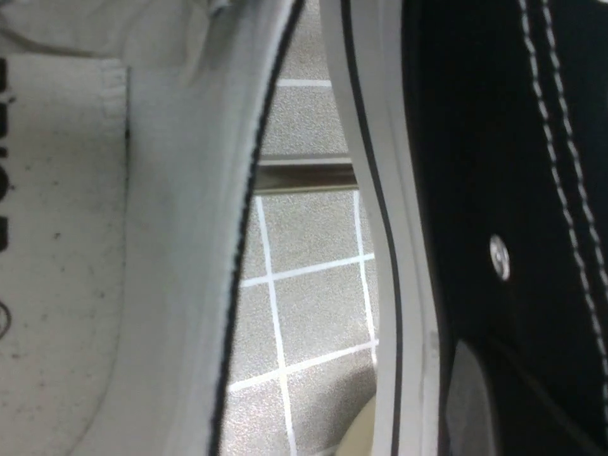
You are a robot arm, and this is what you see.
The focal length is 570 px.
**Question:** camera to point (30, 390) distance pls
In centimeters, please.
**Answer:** 10.1 centimeters

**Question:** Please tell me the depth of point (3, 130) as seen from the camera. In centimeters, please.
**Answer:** 9.7 centimeters

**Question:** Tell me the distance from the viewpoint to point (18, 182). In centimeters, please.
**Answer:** 9.9 centimeters

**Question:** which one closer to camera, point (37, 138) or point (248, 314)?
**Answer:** point (37, 138)

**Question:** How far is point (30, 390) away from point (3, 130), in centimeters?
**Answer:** 4.6 centimeters

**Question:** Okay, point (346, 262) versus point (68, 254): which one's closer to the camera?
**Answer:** point (68, 254)

